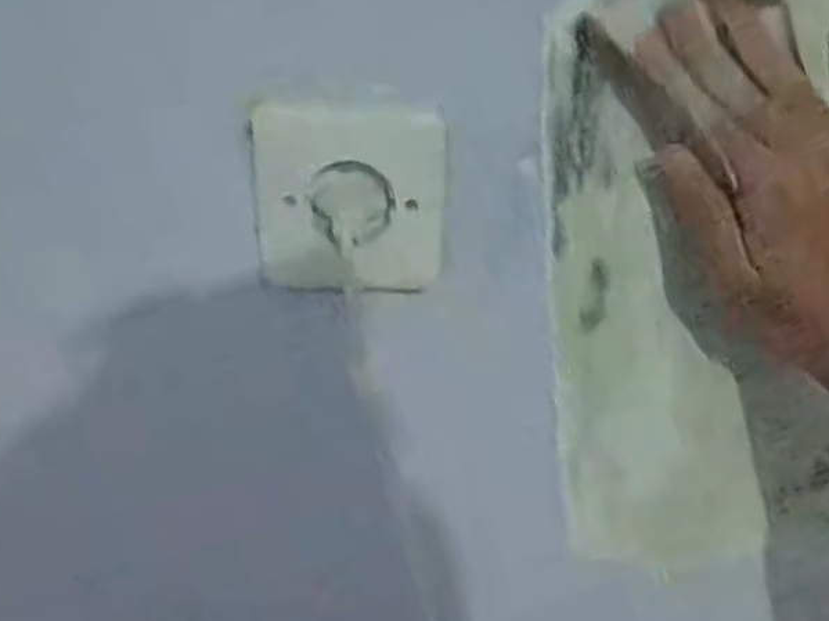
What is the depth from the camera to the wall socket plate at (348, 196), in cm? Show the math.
Edge pixels: (253, 196), (446, 196)
Actual span parallel to the image plane ≈ 8.4 cm
Span in the image = 446 - 253 = 193 px
Focal length ≈ 960 px
Distance from the camera = focal length * actual span / span in the image = 960 * 8.4 / 193 = 41.8 cm
